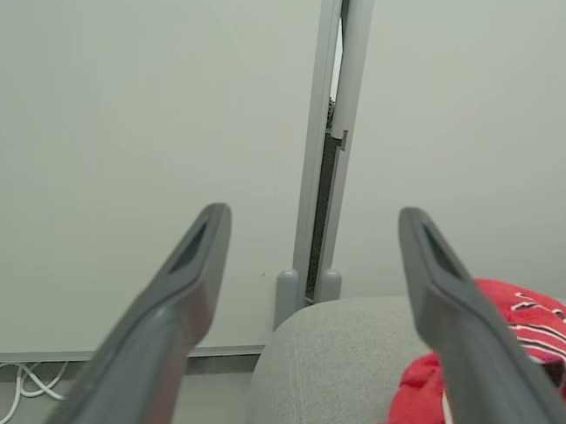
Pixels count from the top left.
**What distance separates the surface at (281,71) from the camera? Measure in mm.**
Maybe 644 mm.

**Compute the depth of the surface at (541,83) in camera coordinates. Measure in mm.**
Looks like 689 mm.

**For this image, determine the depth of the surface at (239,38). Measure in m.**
Somewhere near 0.620 m.

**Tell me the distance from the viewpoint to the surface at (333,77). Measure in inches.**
It's 26.2 in away.

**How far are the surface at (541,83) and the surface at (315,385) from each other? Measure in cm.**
Close to 63.6 cm.

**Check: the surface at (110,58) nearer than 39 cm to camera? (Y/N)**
N

